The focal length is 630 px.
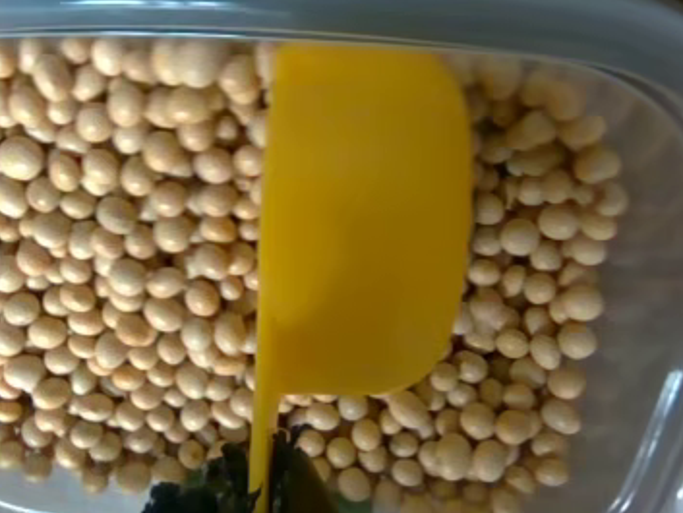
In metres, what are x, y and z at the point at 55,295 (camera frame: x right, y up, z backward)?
(-0.056, -0.008, -0.117)

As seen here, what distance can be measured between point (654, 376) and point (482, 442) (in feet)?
0.106

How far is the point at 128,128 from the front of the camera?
103 millimetres

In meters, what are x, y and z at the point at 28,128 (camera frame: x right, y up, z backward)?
(-0.054, 0.022, -0.102)

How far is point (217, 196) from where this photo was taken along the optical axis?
4.33 inches

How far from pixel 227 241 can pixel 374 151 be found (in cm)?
3.3

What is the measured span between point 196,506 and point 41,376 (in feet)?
0.206

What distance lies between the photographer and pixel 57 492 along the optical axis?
12.8 cm

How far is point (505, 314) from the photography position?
0.391ft

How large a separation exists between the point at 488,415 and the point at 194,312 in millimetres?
60

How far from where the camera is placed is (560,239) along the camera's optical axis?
11.2 cm

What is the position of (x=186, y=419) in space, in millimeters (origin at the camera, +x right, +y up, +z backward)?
(-32, -34, -127)

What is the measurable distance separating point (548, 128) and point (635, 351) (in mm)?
42

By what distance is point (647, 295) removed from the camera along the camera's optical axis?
4.40 inches

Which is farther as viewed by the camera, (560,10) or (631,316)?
(631,316)

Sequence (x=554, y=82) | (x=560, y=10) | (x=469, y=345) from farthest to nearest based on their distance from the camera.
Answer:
1. (x=469, y=345)
2. (x=554, y=82)
3. (x=560, y=10)

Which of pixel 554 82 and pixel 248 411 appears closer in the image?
pixel 554 82

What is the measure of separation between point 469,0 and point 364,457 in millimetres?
88

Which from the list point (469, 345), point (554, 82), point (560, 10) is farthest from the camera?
point (469, 345)

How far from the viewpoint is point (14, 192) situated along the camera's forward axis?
10.7 cm

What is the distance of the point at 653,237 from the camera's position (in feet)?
0.352

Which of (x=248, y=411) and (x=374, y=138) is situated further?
(x=248, y=411)

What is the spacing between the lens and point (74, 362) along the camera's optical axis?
122 mm
